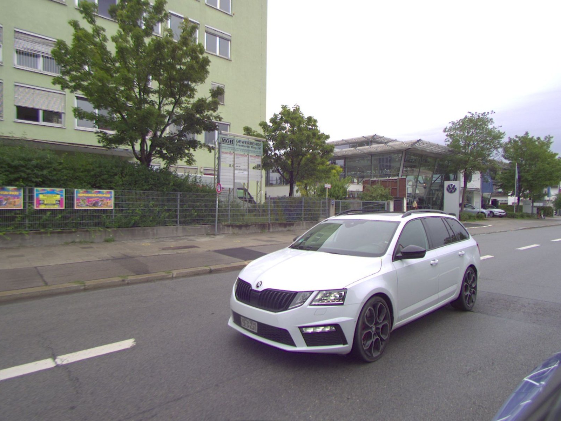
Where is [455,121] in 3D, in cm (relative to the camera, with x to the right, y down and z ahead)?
(1753, -862, 3633)

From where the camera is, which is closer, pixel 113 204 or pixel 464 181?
pixel 113 204

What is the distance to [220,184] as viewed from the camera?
15.6 meters

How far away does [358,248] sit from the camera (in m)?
5.62

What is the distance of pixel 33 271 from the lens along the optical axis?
6970 mm

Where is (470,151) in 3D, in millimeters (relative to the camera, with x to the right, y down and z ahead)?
(18487, -5532, 35440)

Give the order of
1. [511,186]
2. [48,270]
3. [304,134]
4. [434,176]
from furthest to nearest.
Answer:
[511,186]
[434,176]
[304,134]
[48,270]

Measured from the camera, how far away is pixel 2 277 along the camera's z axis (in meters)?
6.37

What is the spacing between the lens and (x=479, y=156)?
35493 millimetres

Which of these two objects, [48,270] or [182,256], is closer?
[48,270]

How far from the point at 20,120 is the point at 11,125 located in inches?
147

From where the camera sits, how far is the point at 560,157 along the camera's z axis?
4652cm

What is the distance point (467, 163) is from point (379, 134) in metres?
14.9

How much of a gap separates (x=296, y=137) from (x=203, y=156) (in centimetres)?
859

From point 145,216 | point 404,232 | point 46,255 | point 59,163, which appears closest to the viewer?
point 404,232

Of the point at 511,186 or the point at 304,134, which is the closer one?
the point at 304,134

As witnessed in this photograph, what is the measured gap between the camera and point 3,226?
31.1ft

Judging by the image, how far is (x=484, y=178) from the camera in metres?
38.9

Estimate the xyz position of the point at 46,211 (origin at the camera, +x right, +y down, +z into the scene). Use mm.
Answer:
(-7207, 38, 10202)

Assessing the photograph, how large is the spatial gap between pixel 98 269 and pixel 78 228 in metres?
4.24

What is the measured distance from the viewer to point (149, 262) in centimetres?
827

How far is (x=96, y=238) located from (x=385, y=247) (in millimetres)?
9648

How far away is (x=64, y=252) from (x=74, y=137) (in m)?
12.6
